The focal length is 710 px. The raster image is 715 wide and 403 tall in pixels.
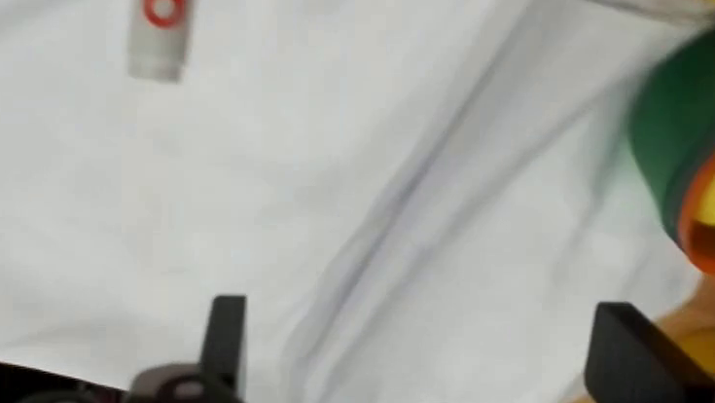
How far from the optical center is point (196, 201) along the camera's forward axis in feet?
1.01

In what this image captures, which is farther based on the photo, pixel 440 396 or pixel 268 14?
pixel 440 396

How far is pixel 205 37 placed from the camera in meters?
0.26

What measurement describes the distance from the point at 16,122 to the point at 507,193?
215 mm

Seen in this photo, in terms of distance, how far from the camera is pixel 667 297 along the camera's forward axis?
0.43 m

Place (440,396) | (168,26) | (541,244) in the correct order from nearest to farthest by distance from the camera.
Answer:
(168,26)
(541,244)
(440,396)

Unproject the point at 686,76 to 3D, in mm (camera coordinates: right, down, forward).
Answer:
(128, -48, 298)

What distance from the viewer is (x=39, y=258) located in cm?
30.5

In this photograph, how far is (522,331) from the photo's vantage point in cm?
42.7

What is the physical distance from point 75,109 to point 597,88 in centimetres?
20.6

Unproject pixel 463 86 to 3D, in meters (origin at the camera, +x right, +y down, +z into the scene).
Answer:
(0.042, -0.046, 0.298)

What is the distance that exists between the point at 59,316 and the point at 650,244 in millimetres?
300

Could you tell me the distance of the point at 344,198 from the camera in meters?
0.33

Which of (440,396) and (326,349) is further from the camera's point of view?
(440,396)

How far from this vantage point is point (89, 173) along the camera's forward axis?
0.28 m

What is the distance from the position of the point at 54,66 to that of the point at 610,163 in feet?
0.80

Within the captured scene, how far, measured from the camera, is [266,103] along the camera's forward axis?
283mm

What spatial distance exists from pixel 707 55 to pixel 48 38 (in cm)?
24.5

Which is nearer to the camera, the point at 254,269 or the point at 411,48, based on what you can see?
the point at 411,48

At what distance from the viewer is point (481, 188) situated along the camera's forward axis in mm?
334

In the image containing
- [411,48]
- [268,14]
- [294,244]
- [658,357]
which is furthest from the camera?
[294,244]

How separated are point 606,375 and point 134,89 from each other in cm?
19.1

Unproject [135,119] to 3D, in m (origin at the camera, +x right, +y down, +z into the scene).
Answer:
(-0.086, -0.032, 0.272)
